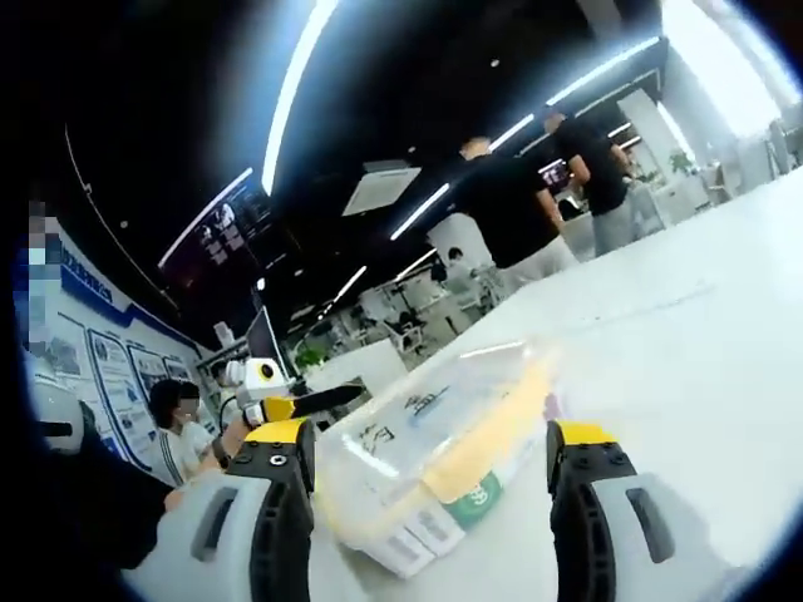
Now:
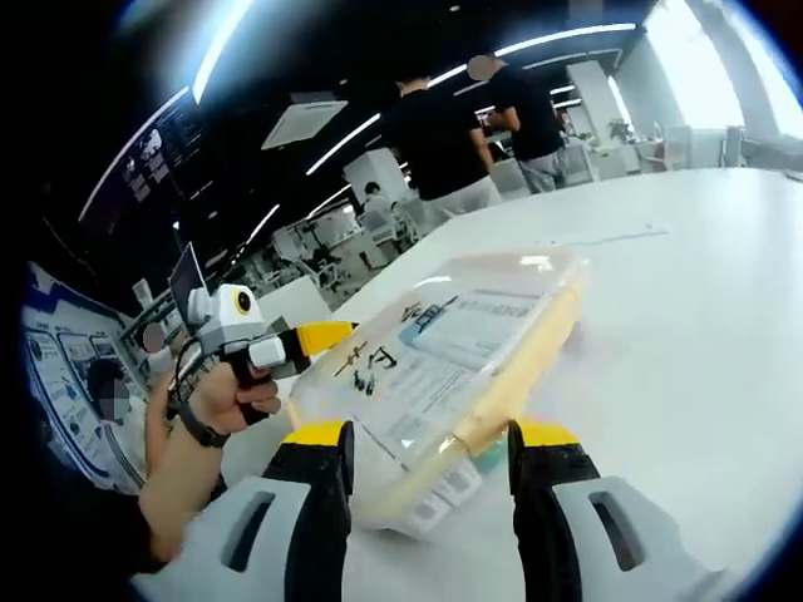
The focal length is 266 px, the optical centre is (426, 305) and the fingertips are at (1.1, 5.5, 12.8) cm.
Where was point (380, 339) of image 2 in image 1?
[387, 420]
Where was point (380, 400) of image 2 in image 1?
[378, 460]
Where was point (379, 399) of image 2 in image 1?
[377, 460]
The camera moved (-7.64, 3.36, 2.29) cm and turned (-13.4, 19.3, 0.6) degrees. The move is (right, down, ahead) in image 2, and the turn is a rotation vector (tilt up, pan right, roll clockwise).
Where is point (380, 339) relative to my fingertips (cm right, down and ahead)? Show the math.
Match in image 1: (387, 420)
Lens distortion: small
With the camera's turn undone = (387, 420) rotated by (13.4, -19.3, -0.6) degrees = (294, 361)
Parallax in x = 294 − 380 = -86 px
Pixels from centre = 294 − 426 = -132 px
Depth = (focal length × move right − pixels from centre × move ahead) ÷ parallax = (266 × (-7.64) − (-132) × 2.29) ÷ (-86) = (-2032.24 − (-302.28)) ÷ (-86) = -1729.96 ÷ (-86) = 20.1 cm
Right of the camera = (x − centre x) × depth ÷ focal length = (380 − 426) × 20.1 ÷ 266 = -3.5 cm
Down from the camera = (y − centre y) × depth ÷ focal length = (339 − 305) × 20.1 ÷ 266 = 2.6 cm
Offset = (right, down, depth) − fingertips = (-3.5, 2.6, 20.1) − (1.1, 5.5, 12.8) = (-4.6, -2.9, 7.3) cm
Is that point where the fingertips would close? no
